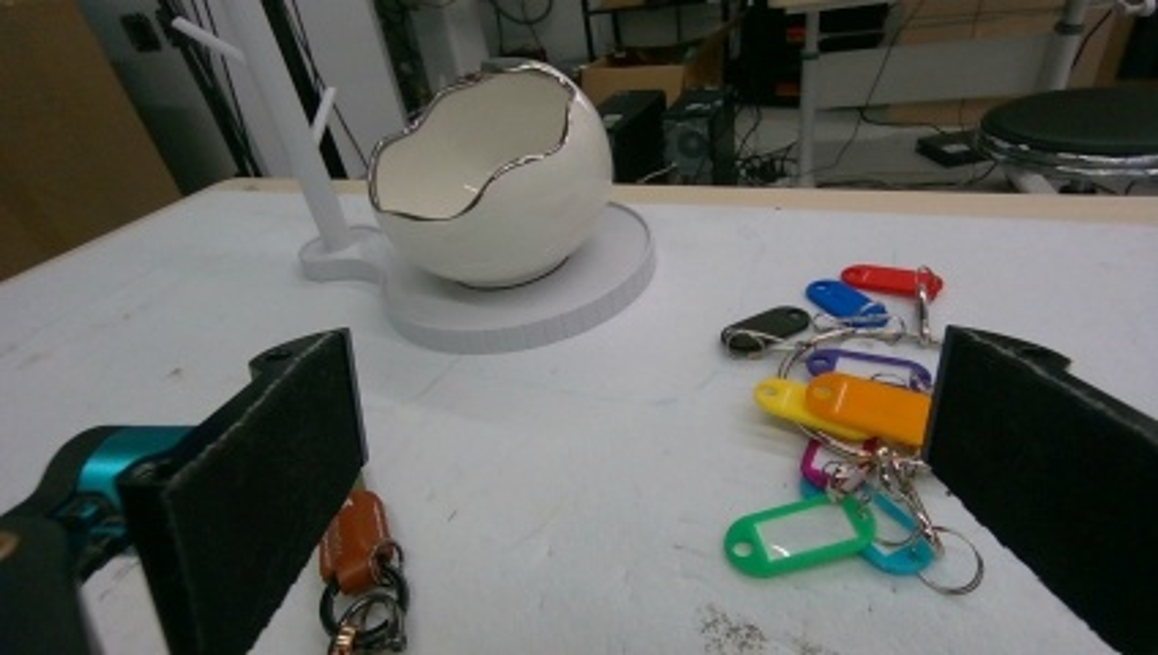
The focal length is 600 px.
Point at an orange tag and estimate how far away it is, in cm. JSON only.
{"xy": [356, 536], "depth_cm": 20.7}
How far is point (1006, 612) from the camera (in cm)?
16.5
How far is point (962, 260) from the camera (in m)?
0.31
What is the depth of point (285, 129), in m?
0.38
